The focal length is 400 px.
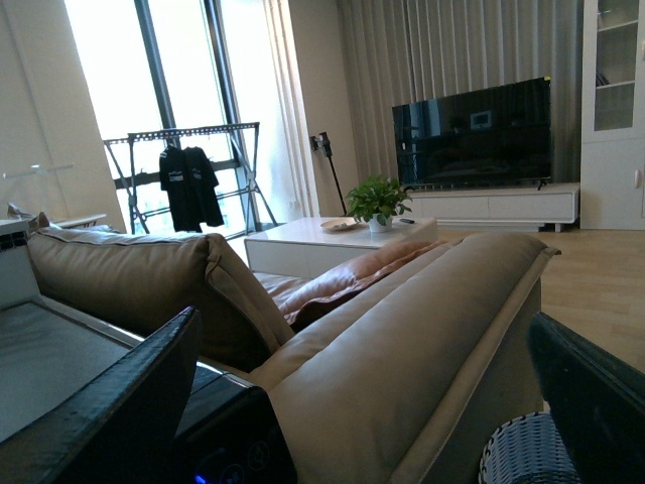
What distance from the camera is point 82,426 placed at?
61mm

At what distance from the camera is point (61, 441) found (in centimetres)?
5.9

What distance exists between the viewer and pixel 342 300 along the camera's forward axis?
0.908m

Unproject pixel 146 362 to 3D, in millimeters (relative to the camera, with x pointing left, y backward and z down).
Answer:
(33, -75, 22)

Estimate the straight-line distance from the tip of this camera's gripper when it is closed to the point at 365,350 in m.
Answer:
0.463

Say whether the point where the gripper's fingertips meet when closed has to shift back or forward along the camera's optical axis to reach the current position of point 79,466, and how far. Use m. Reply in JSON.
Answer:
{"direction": "back", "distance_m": 0.044}

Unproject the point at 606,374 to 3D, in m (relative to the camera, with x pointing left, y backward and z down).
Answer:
(-0.053, -0.074, 0.024)

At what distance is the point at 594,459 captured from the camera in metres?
0.077

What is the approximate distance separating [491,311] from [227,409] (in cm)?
61.4

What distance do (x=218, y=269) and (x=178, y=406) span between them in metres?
0.518

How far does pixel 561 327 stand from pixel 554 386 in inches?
0.51

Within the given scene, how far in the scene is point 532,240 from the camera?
3.371 feet

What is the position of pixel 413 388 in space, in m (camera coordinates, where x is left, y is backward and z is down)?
(-0.117, -0.511, 0.180)

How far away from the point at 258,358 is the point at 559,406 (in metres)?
0.599

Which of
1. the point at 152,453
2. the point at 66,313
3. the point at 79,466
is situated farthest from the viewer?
the point at 66,313

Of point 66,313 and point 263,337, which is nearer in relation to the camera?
point 66,313

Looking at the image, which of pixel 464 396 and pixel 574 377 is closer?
pixel 574 377

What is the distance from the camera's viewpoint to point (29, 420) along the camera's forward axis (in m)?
0.286

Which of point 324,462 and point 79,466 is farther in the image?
point 324,462

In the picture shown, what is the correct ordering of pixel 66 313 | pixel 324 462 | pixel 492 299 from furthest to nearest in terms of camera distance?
pixel 492 299 → pixel 66 313 → pixel 324 462

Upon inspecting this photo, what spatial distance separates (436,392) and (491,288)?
12.95 inches

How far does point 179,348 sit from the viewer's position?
3.34 inches

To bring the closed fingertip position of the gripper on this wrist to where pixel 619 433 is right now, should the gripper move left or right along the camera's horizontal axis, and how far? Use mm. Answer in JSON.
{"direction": "right", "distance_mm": 43}

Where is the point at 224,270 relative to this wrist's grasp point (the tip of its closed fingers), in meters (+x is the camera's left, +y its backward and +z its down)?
(0.156, -0.499, 0.016)

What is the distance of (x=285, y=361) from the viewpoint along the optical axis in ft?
1.864

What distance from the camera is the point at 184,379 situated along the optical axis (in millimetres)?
89

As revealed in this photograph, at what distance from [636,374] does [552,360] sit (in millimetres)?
15
